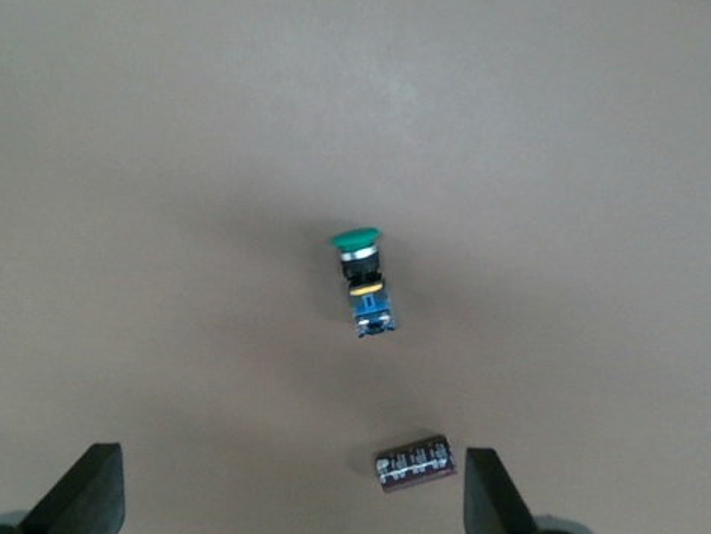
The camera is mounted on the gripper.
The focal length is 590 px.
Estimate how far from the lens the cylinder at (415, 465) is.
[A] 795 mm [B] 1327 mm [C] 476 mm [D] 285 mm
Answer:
C
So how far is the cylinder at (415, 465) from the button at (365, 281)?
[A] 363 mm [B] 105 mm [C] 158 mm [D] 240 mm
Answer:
C
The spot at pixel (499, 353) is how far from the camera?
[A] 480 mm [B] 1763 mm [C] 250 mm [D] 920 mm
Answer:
A
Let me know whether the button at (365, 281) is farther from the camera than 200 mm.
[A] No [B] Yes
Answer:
B
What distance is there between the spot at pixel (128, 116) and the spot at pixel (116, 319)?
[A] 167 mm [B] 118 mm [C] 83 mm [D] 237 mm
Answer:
A
